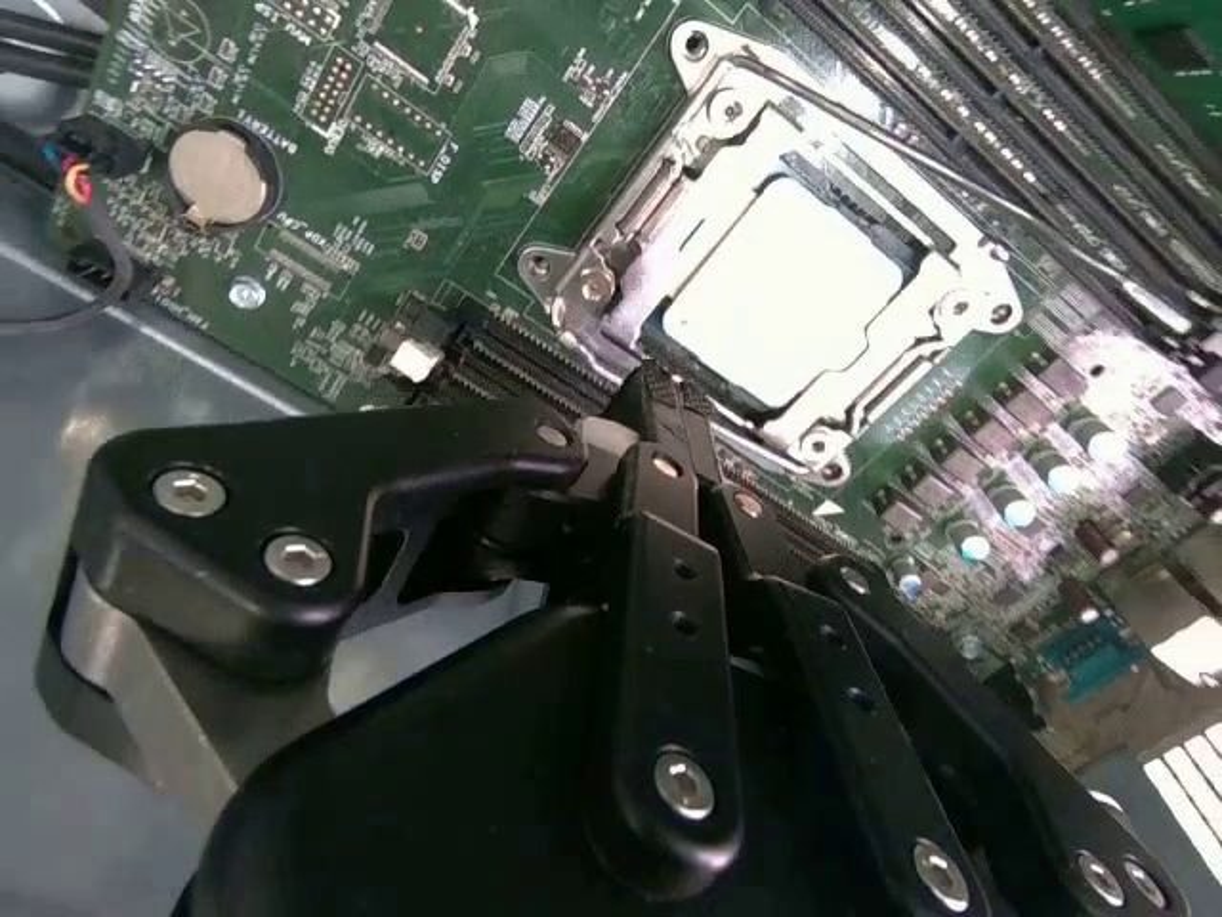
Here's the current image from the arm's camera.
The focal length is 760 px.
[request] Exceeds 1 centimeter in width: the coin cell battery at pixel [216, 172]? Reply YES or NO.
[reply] YES
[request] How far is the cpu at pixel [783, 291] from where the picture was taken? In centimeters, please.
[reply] 16.8 centimeters
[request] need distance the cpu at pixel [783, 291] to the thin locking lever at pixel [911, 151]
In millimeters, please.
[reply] 38 millimeters
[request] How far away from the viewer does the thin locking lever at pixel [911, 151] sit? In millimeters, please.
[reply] 158 millimeters
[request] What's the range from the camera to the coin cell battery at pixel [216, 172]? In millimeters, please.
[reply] 158 millimeters
